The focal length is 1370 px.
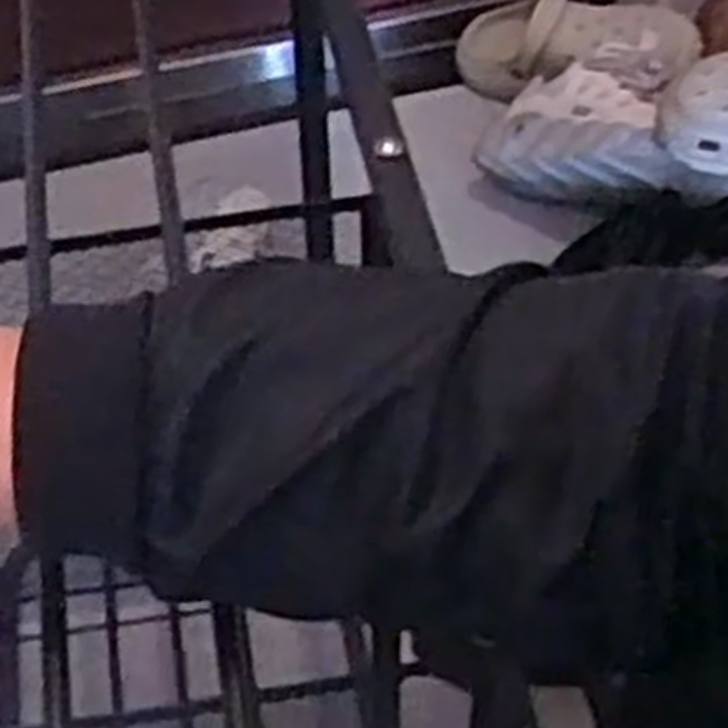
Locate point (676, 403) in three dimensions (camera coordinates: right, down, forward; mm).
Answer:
(76, 10, 340)

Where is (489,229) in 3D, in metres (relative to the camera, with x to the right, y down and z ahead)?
(0.118, -0.127, 1.315)

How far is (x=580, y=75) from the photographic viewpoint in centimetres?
123.6

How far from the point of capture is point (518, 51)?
1.380 m

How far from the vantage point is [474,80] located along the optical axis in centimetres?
143.6

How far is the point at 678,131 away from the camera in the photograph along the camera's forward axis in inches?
43.08

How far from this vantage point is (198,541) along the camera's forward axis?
33.6cm

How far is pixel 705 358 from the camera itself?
34.4 cm

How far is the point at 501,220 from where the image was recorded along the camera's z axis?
4.327 feet

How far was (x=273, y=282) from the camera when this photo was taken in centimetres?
36.8

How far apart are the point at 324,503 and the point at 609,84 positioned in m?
0.942

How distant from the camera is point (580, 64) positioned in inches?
49.32

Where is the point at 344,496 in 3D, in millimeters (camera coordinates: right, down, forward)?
(-5, 33, 336)
